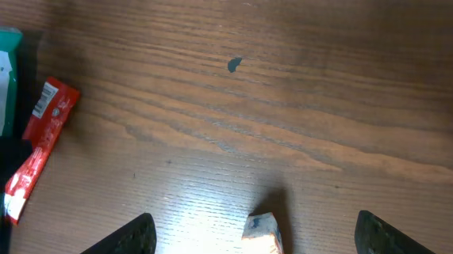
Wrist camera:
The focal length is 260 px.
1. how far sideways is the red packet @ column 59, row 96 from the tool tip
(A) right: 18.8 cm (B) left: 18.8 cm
(B)
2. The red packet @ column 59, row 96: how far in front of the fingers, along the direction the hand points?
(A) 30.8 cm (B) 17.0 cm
(B)
